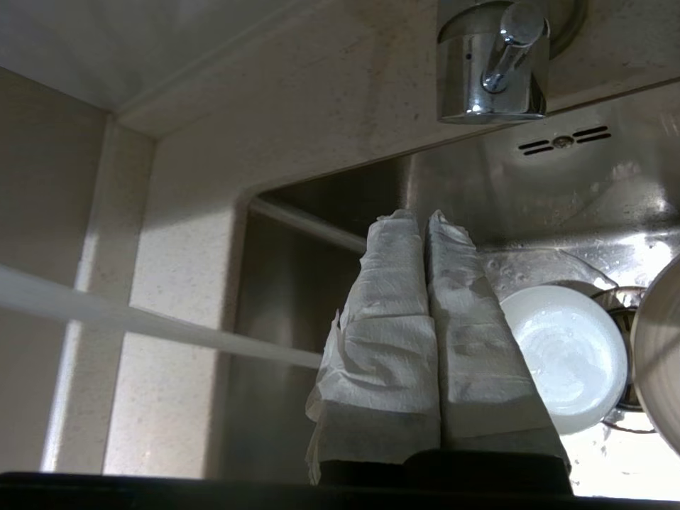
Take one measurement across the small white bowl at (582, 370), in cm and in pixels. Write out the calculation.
Real span ≈ 10.4 cm
Edge pixels: (545, 285), (603, 417)
Span in the image = √((603 - 545)² + (417 - 285)²) = 144 px
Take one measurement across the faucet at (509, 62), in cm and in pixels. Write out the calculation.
Real span ≈ 4.3 cm
Edge pixels: (438, 62), (548, 62)
Span in the image = 548 - 438 = 110 px
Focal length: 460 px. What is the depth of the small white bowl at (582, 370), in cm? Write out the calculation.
Depth = focal length × real span / span in the image = 460 × 10.4 / 144 = 33.2 cm
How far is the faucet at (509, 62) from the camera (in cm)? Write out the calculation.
Depth = focal length × real span / span in the image = 460 × 4.3 / 110 = 18.0 cm
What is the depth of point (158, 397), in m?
0.362
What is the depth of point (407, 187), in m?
0.313
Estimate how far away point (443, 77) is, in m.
0.184
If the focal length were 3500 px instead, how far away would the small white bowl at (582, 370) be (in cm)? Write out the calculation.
Depth = focal length × real span / span in the image = 3500 × 10.4 / 144 = 252.8 cm
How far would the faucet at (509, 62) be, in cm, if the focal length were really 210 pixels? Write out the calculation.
Depth = focal length × real span / span in the image = 210 × 4.3 / 110 = 8.2 cm
